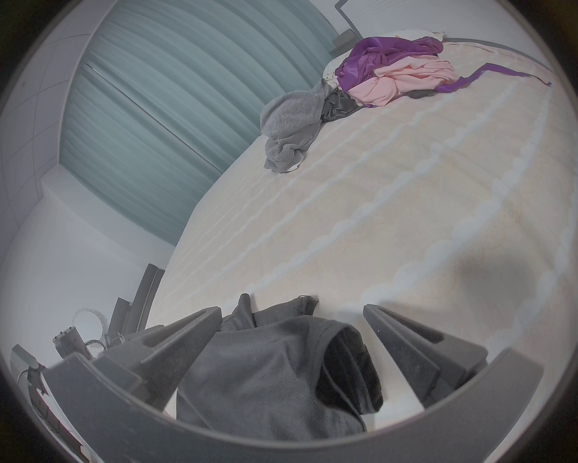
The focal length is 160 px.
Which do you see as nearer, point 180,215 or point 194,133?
point 194,133

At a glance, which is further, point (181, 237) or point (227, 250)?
point (181, 237)

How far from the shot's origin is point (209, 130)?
120.1 cm

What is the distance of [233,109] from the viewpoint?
1.11m

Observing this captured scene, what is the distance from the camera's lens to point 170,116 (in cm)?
102.3

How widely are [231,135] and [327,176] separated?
1.46 meters

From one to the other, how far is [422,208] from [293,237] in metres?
0.15

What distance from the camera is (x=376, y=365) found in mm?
77

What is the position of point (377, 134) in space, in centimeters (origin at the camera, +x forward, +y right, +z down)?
(19.3, 13.4, -14.7)

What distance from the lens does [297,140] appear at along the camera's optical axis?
312 millimetres

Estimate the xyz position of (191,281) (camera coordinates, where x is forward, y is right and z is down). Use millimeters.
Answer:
(385, -274, 141)

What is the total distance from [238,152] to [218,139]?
0.767 ft

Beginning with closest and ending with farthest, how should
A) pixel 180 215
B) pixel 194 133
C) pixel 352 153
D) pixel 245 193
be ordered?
1. pixel 352 153
2. pixel 245 193
3. pixel 194 133
4. pixel 180 215

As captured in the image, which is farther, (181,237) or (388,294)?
(181,237)

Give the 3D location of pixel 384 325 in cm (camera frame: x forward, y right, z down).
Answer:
(6.6, 5.0, 4.9)

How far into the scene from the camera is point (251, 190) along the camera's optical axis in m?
0.41

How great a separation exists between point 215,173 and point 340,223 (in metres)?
1.70

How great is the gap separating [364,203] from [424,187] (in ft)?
0.20

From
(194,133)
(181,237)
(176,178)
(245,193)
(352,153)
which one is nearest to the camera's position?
(352,153)

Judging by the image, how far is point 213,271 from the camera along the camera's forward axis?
314 millimetres

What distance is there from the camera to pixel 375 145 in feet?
0.61

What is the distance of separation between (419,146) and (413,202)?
0.276ft

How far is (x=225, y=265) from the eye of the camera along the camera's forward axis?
0.948ft
